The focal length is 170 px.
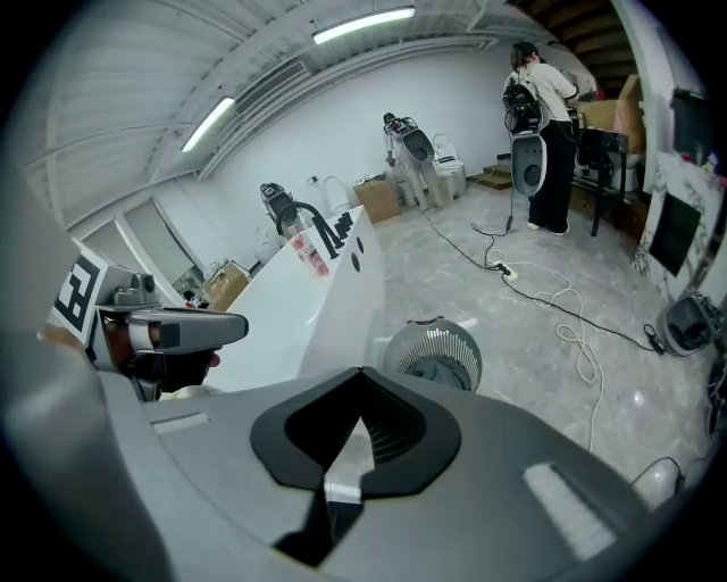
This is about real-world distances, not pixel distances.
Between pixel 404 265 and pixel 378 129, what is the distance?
257.1 cm

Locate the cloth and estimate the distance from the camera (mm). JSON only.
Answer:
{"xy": [437, 371], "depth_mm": 565}

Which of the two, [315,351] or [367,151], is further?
[367,151]

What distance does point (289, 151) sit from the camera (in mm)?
2571

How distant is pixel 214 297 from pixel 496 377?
8.321 ft

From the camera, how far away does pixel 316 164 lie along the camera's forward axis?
2.705 m

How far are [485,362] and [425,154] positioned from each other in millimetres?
2185

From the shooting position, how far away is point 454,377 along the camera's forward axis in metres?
0.573

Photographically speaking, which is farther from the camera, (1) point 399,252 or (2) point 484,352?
(1) point 399,252

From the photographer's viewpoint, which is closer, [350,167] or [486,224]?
[486,224]

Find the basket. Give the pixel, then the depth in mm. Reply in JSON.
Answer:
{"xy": [433, 342], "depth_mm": 672}

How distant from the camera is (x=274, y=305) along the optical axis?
1043mm

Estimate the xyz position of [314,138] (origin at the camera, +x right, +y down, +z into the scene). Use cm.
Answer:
(-89.3, -259.2, 242.4)

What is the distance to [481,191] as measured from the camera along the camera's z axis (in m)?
2.070

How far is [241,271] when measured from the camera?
200.7cm

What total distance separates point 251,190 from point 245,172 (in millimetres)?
408

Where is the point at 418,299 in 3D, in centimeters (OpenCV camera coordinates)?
(35.2, 9.3, 109.5)

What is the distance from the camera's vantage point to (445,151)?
2.320 m

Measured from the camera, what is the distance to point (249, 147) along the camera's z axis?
2.480 meters
